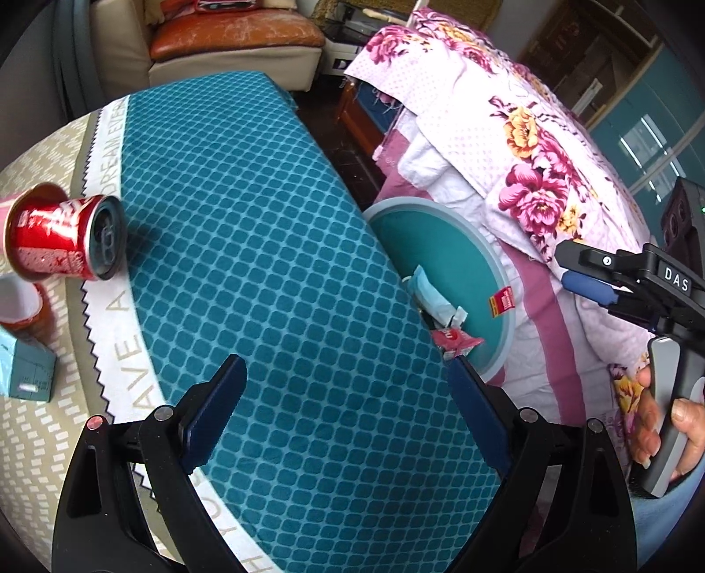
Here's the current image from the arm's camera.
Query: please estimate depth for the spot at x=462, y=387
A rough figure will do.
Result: The depth is 10 centimetres.
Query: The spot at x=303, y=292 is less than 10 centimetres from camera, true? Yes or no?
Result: no
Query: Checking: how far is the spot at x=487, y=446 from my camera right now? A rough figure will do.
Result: 7 centimetres.
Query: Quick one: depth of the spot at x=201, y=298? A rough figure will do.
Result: 15 centimetres from the camera.
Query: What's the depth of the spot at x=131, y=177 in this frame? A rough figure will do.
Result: Roughly 17 centimetres.
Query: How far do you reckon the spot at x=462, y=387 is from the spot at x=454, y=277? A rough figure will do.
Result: 32 centimetres or so.
